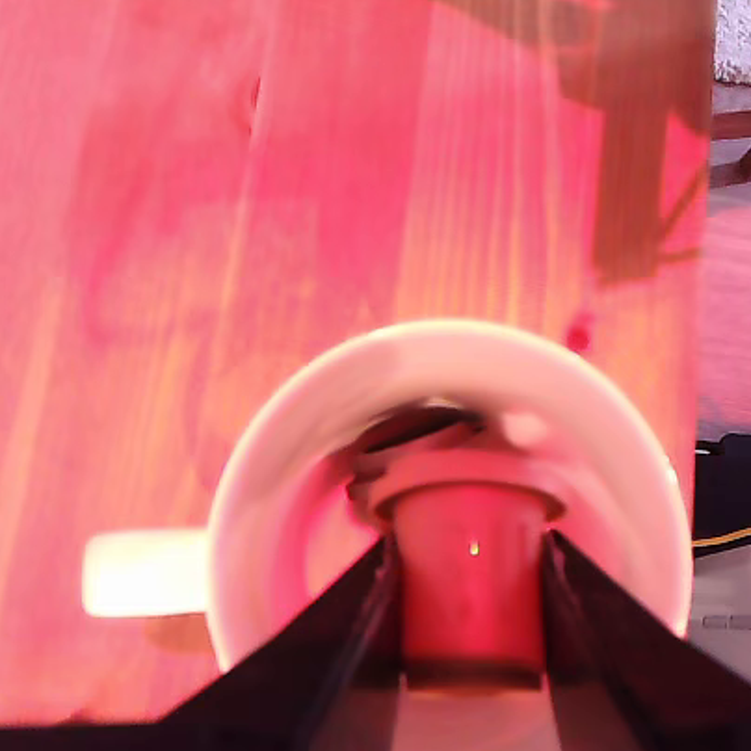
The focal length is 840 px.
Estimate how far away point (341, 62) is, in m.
0.245
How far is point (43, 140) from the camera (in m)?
0.235
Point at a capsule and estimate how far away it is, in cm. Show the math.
Pixel: (467, 577)
Opposite edges: (468, 450), (468, 690)
Span in pixels = 690 - 450 = 240 px
Real span ≈ 3.0 cm
Depth = focal length * real span / span in pixels = 840 * 3.0 / 240 = 10.5 cm
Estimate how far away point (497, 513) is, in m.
0.109
